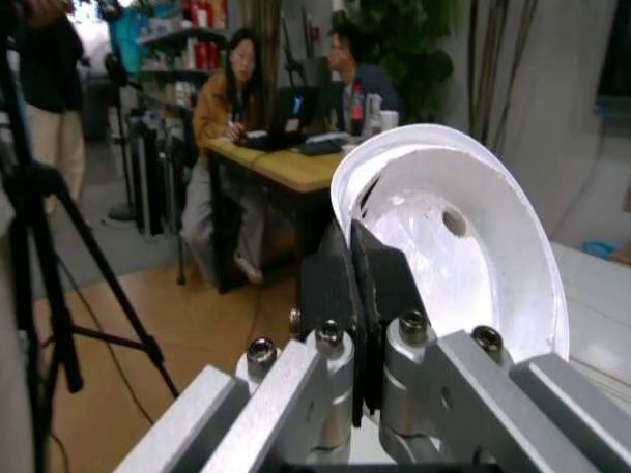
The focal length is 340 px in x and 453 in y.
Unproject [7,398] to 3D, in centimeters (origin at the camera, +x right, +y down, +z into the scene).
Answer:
(-54.1, 21.4, 58.0)

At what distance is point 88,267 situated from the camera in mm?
2307

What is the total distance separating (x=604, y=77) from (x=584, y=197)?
0.499 meters

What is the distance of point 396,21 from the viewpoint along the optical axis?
92.71 inches

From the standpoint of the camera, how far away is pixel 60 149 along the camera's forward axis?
2.704 m

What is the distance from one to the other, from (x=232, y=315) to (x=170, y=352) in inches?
14.67

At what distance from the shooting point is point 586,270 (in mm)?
652

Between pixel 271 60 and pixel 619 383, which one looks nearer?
pixel 619 383

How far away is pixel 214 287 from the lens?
2161mm

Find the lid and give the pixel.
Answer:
[469,268]

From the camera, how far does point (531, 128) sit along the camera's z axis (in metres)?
2.159

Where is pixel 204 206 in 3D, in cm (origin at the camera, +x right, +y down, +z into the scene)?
(-65.5, -13.2, 198.9)

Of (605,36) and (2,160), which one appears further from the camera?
(605,36)

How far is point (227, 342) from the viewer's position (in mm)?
1740

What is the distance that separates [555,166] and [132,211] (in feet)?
10.682

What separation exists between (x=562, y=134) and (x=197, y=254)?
2.248m

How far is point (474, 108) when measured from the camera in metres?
2.120

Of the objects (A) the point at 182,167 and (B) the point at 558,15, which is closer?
(B) the point at 558,15
